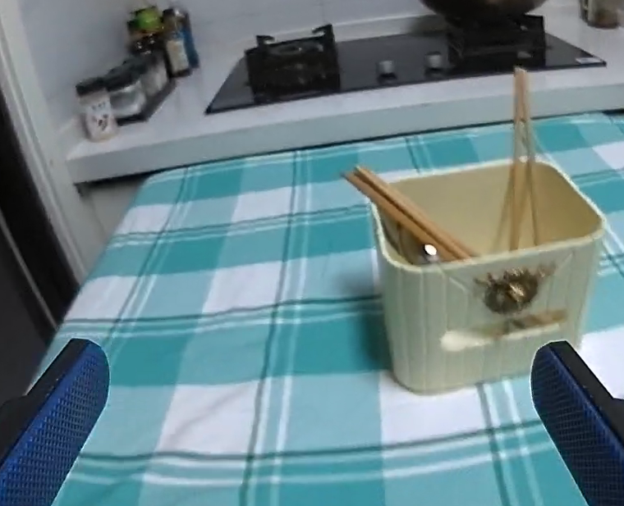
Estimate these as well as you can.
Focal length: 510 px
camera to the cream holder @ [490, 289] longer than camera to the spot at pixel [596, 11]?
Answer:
no
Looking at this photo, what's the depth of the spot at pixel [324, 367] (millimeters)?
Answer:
421
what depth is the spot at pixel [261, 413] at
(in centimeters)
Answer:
39.1
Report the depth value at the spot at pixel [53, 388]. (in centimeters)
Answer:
8.8
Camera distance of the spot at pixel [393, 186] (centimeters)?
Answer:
41.4
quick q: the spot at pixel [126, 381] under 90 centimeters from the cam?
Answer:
yes
